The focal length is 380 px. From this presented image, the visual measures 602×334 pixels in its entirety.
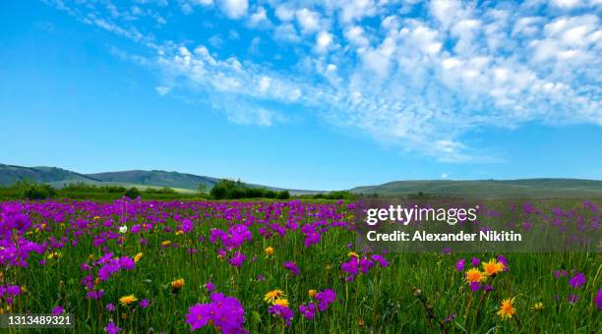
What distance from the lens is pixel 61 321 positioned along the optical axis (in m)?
2.98

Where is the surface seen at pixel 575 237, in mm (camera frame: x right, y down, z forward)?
(3888, 995, 5363)

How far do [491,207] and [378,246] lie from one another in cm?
201

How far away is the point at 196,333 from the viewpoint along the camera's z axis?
112 inches

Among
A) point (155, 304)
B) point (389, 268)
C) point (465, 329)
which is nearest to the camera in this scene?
point (465, 329)

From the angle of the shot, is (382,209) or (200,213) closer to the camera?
(382,209)

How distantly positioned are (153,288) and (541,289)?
3941mm

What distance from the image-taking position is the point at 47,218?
8.75m

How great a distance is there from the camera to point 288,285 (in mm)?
3820

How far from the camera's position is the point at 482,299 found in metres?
2.47

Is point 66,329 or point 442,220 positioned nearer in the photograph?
point 66,329

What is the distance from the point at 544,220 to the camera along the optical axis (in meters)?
5.71

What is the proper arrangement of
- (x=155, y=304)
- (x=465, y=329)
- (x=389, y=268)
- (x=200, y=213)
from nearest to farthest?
(x=465, y=329) < (x=155, y=304) < (x=389, y=268) < (x=200, y=213)

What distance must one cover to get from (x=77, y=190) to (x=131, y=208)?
108 ft

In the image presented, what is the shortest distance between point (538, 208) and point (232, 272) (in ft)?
16.6

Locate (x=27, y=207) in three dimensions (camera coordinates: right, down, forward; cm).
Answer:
(-775, 115, 1073)

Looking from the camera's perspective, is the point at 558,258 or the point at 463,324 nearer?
the point at 463,324

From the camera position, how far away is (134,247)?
581 cm

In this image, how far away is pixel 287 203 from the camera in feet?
36.4

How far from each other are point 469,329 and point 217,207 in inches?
360

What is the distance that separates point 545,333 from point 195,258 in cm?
389

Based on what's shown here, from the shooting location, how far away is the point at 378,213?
5.57m

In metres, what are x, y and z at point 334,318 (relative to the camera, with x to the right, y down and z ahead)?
(0.26, 1.16, 2.89)
